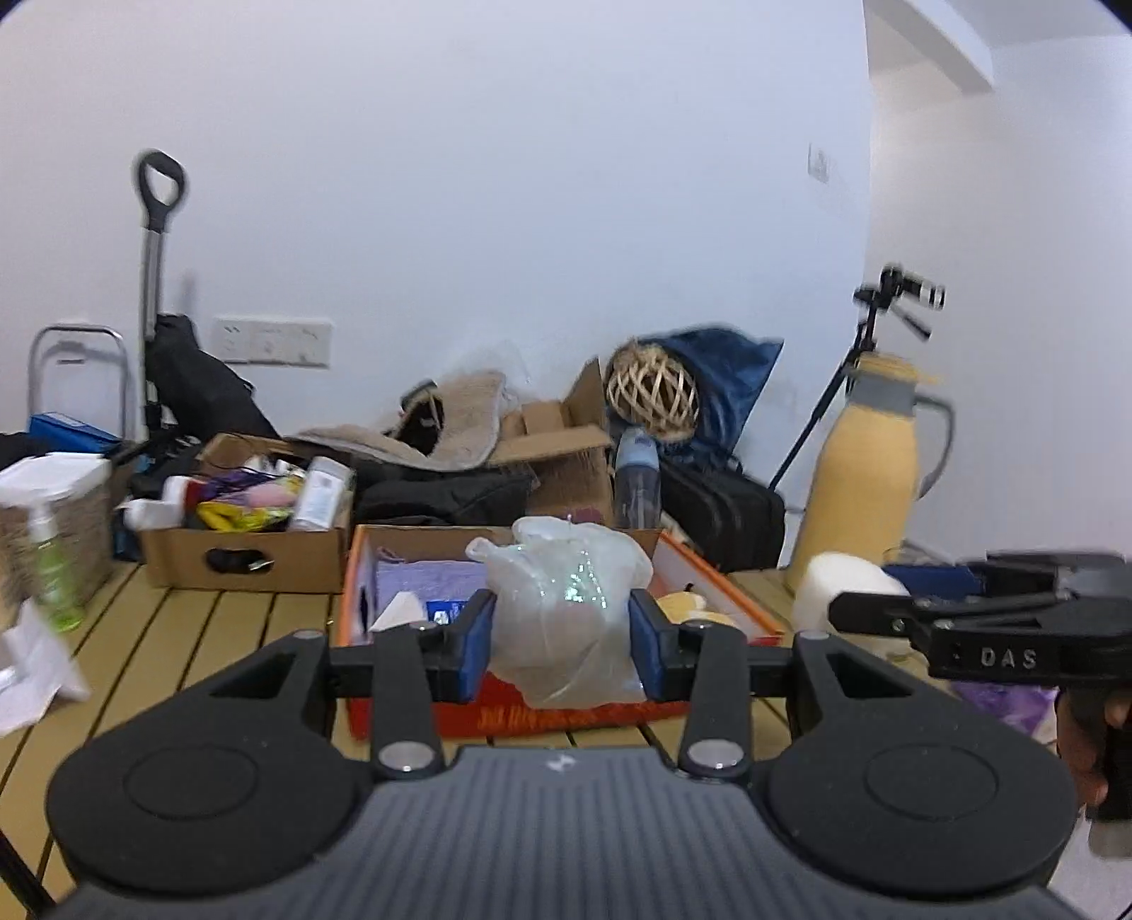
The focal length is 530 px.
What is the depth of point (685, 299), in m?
1.165
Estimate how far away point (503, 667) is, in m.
0.143
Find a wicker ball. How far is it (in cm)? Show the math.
Position in the image: (650, 388)
Edge pixels: (610, 363), (697, 417)
Apparent size = sqrt((697 - 610)^2 + (417 - 363)^2) = 102 px
True size: about 20.7 cm
Distance = focal length * true size / apparent size = 530 * 20.7 / 102 = 107.6 cm
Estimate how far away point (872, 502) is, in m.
0.532
